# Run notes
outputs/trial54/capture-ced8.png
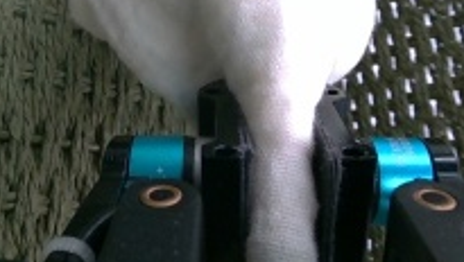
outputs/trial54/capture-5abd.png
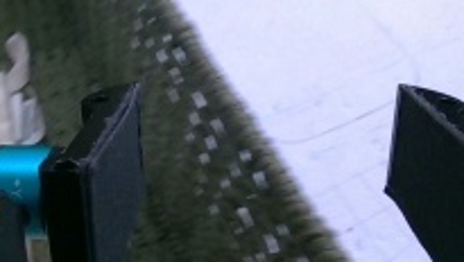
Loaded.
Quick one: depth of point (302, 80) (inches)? It's roughly 12.8 inches from the lens.
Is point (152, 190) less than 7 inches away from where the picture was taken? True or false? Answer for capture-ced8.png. True.
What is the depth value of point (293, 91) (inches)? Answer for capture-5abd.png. That's 12.5 inches.
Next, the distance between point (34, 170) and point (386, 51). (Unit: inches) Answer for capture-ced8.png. 6.1 inches or so.
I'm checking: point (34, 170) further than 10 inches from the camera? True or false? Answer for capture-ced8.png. False.
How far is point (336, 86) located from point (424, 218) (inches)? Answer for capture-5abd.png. About 9.6 inches apart.
